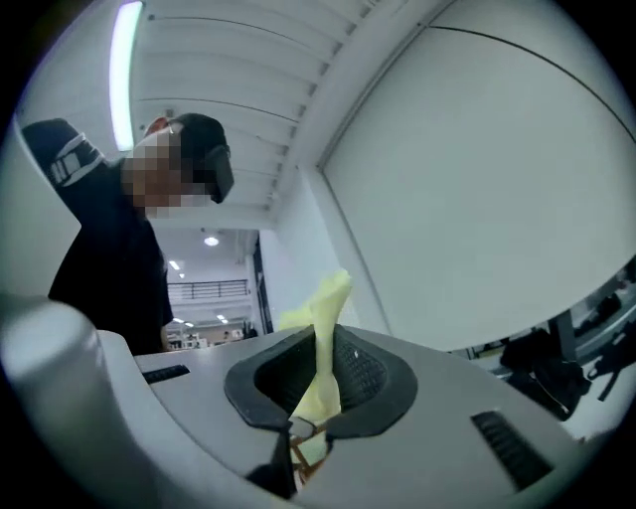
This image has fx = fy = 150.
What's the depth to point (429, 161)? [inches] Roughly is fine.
25 in.
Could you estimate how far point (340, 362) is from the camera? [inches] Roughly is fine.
3 in.
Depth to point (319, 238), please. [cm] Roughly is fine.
120 cm.
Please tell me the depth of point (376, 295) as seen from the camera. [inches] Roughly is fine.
38 in.
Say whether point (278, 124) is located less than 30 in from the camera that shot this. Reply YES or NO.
NO.
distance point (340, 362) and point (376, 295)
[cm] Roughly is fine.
95 cm.
